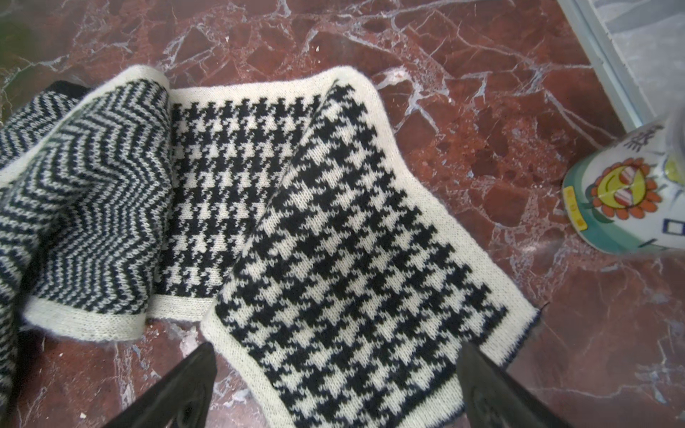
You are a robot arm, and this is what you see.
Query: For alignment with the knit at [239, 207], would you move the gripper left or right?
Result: left
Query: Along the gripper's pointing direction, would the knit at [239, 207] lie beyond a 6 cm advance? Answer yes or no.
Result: yes
